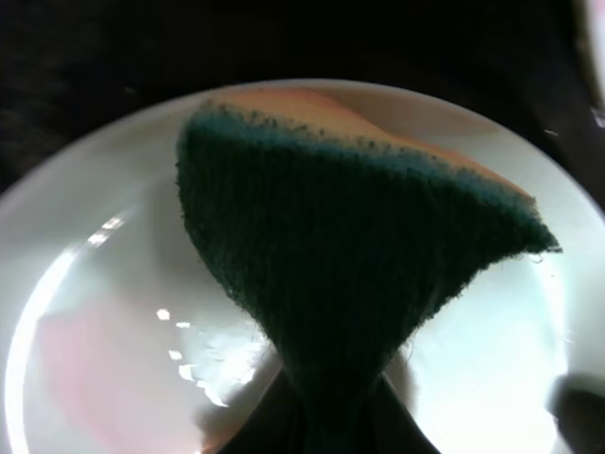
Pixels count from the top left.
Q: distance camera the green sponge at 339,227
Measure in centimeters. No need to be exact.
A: 7
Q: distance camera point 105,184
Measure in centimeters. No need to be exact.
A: 9
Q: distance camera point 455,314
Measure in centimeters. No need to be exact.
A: 11
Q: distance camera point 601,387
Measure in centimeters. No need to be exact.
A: 12
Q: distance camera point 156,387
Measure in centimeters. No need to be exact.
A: 11
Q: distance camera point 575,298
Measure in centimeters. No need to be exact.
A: 11
